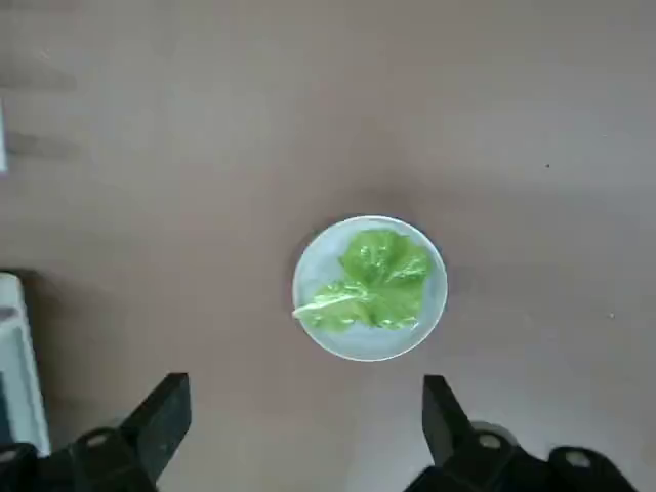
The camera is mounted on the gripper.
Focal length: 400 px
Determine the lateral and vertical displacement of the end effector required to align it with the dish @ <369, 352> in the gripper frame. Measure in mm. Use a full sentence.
Aligning the claw with the dish @ <369, 352> in the end effector's frame takes 53 mm right and 119 mm down.

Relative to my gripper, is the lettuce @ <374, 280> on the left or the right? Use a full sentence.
Compared with the jaws, the lettuce @ <374, 280> is off to the right.

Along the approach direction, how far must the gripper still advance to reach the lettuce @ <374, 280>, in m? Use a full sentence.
Moving straight along its axis, the tool tip reaches the level of the lettuce @ <374, 280> after 0.329 m.

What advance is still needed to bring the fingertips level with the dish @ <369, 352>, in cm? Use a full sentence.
To be level with the dish @ <369, 352>, the gripper must still advance 33.5 cm.

